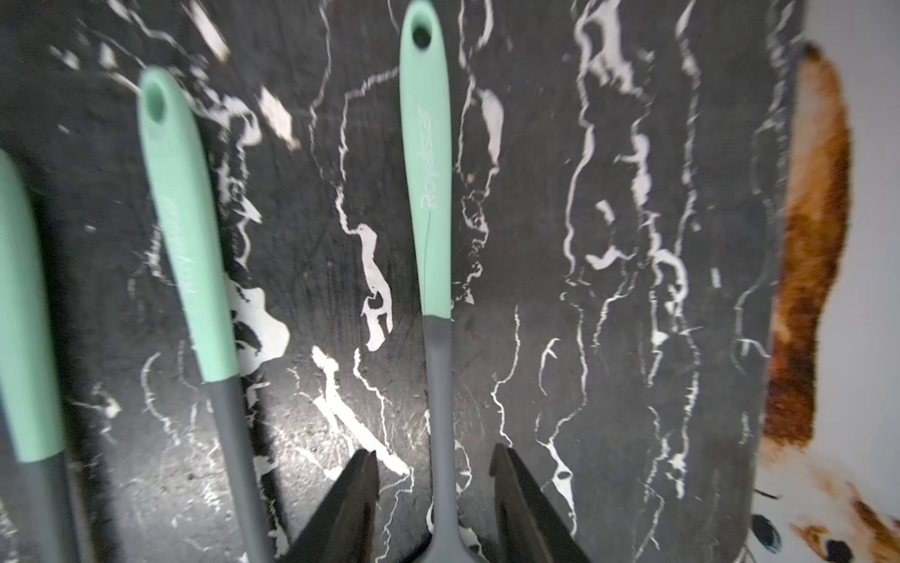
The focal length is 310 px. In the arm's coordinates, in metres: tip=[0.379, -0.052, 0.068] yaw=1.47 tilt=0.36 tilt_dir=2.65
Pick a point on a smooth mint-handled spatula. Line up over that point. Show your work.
Smooth mint-handled spatula: pixel (423, 59)
Where the gripper would land: (423, 389)
Offset right in the image ≈ -0.001 m
Offset up in the image ≈ 0.125 m
Image right, in the arm's axes = (cos(yaw), sin(yaw)) = (cos(1.47), sin(1.47)) = (0.101, 0.995)
Image up, in the arm's axes = (-sin(yaw), cos(yaw)) = (-0.995, 0.101)
Move = offset right · image right + offset up · image up = -0.001 · (0.101, 0.995) + 0.125 · (-0.995, 0.101) = (-0.124, 0.012) m
Target = tip + move = (0.379, -0.052) + (-0.124, 0.012) = (0.255, -0.040) m
Distance to move = √((-0.124)² + 0.012²) = 0.125 m
Lined up to begin with (within 0.02 m)? 0.125 ≥ 0.02, so no
